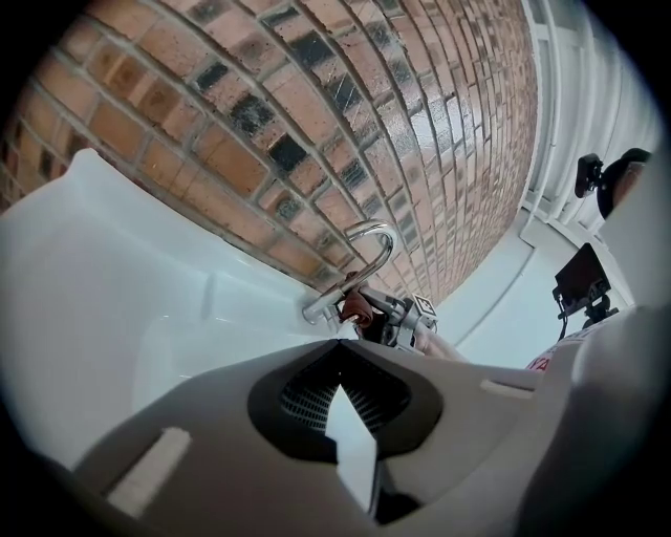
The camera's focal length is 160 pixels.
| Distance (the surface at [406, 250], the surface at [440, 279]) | 57.2 centimeters |
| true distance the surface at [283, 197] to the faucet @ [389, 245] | 20.0 centimeters |
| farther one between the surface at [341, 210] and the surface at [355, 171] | the surface at [341, 210] |
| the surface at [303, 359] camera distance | 7.8 centimeters |
